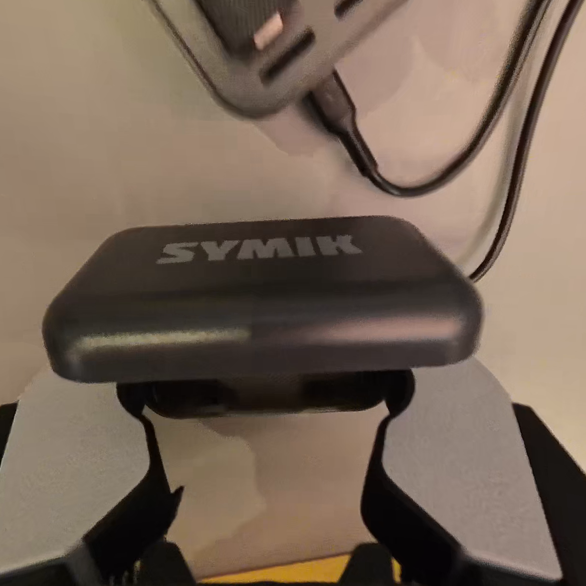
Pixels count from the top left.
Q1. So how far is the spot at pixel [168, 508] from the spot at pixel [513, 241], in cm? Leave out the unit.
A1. 14.8

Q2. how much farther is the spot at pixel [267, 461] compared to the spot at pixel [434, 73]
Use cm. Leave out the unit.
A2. 6.1

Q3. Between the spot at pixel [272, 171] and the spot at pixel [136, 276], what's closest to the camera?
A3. spot at pixel [136, 276]

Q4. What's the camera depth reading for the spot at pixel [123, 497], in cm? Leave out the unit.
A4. 6.2

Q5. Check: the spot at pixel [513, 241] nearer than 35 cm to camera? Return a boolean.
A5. true

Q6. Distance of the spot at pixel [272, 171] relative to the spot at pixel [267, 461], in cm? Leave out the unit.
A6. 13.7

